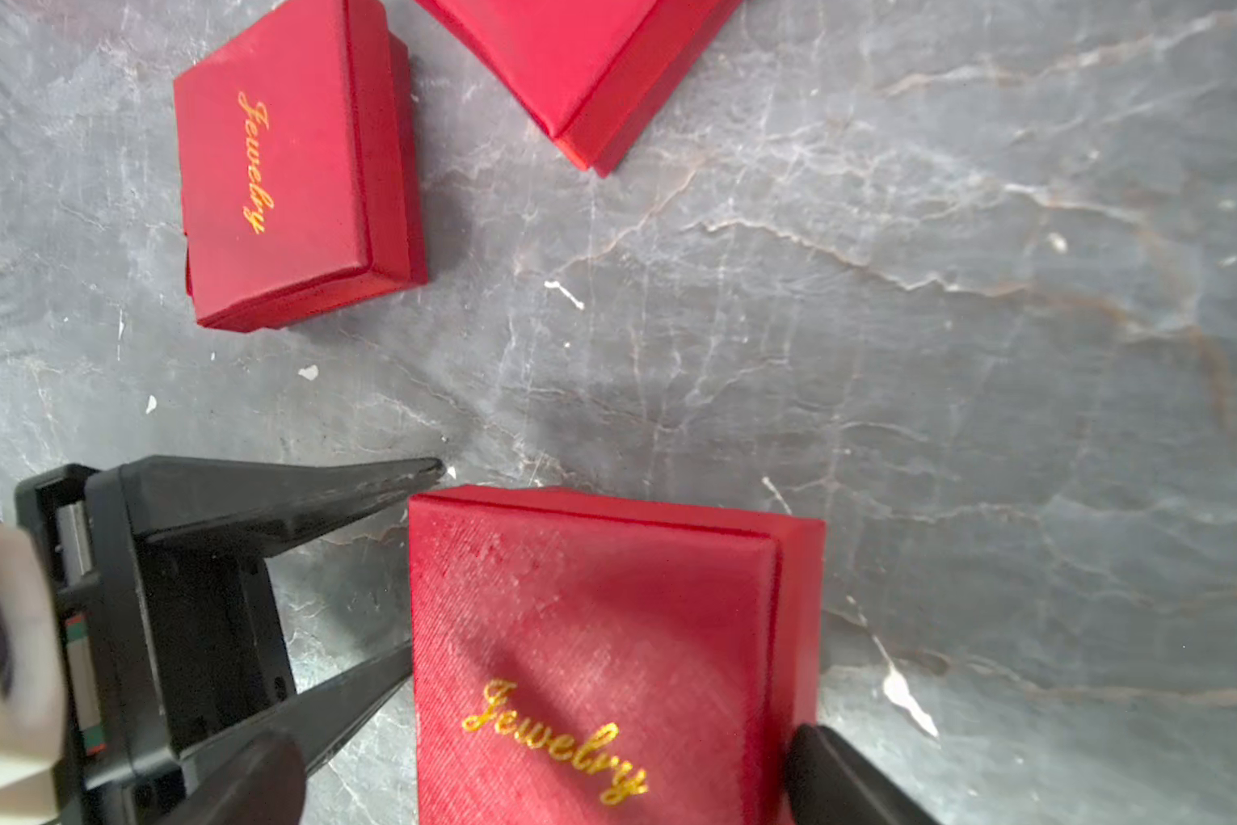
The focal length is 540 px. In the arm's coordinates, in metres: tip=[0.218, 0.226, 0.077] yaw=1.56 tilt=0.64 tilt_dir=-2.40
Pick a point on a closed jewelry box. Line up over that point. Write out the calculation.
Closed jewelry box: at (590, 676)
Where the gripper would land: (572, 726)
Offset right in the picture ≈ 0.004 m
Offset up in the picture ≈ 0.010 m
Picture right, in the arm's axes = (cos(yaw), sin(yaw)) = (cos(1.56), sin(1.56)) = (0.011, 1.000)
Picture up, in the arm's axes = (-sin(yaw), cos(yaw)) = (-1.000, 0.011)
Move = offset right · picture right + offset up · picture up = 0.004 · (0.011, 1.000) + 0.010 · (-1.000, 0.011) = (-0.010, 0.004) m
Target = tip + move = (0.218, 0.226) + (-0.010, 0.004) = (0.208, 0.230) m
Distance to move = √((-0.010)² + 0.004²) = 0.011 m
Lined up before the move (within 0.02 m)? 0.011 < 0.02, so yes
